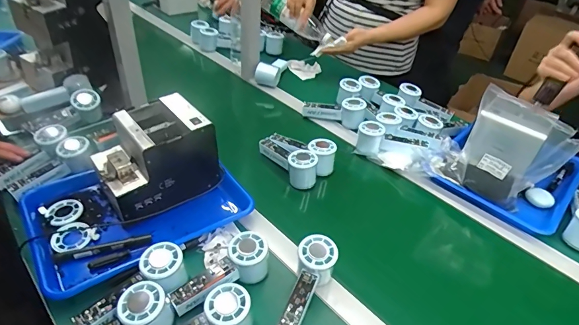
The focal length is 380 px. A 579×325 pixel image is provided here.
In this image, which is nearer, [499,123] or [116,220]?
[116,220]

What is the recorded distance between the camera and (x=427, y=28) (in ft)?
3.764

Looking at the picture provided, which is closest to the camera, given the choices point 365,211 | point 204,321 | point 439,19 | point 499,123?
point 204,321

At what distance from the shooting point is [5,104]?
0.864 metres

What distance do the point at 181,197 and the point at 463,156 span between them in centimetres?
55.7

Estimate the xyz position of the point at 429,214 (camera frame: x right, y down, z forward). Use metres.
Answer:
(0.336, 0.124, 0.909)

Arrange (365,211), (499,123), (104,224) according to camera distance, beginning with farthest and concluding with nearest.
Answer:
1. (365,211)
2. (499,123)
3. (104,224)

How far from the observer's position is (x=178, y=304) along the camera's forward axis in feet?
1.670

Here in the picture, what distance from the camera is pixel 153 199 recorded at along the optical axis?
24.81 inches

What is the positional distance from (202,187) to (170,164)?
0.082m

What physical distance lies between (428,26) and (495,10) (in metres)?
0.816

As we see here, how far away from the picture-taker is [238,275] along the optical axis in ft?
1.832

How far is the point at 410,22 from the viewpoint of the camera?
1.125 meters

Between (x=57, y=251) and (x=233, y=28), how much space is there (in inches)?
34.72

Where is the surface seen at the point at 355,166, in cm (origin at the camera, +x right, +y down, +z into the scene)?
(15.8, 1.0, 91.6)

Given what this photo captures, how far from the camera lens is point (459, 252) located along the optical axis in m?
0.812

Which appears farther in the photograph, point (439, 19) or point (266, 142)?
point (439, 19)

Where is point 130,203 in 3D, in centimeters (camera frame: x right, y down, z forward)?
(-25.4, 6.5, 60.7)

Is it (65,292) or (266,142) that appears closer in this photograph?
(65,292)

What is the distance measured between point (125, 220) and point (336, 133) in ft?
1.782

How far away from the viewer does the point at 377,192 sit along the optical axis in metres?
0.918

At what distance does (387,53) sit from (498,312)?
79.0cm

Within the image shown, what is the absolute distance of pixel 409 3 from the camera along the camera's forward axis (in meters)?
1.159
